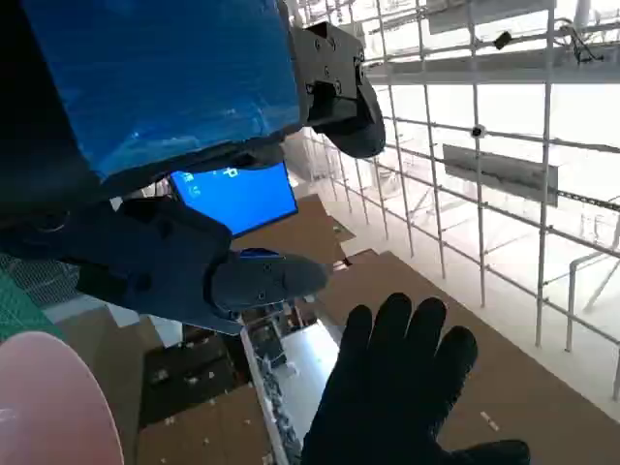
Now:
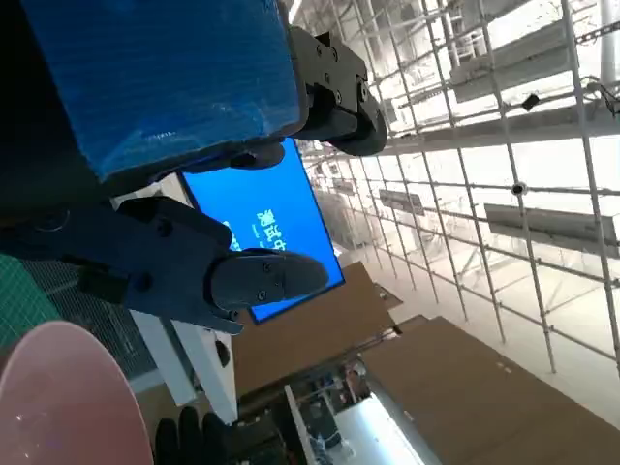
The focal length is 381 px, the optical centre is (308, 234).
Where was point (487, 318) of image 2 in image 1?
[432, 255]
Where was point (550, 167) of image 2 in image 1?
[510, 112]
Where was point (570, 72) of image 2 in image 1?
[546, 11]
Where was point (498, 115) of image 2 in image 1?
[468, 52]
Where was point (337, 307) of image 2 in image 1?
[290, 237]
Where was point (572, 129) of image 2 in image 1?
[537, 74]
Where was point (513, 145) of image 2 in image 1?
[479, 86]
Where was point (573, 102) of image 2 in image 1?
[544, 45]
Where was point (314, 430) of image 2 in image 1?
[261, 351]
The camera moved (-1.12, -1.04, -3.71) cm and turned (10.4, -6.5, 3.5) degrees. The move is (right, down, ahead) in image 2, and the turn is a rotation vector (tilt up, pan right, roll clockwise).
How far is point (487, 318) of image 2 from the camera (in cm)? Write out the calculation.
Match in image 1: (432, 255)
Lens distortion: small
Without the rotation = (432, 255) rotated by (-10.4, 6.5, -3.5) degrees = (489, 319)
Parallax in x = 489 - 487 = 2 px, too small to triangulate
Depth by eye ≈ 355.7 cm
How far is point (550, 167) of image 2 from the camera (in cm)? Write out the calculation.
Match in image 1: (510, 112)
Lens distortion: small
Without the rotation = (510, 112) rotated by (-10.4, 6.5, -3.5) degrees = (552, 166)
Parallax in x = 552 - 550 = 2 px, too small to triangulate
Depth by eye ≈ 274.3 cm
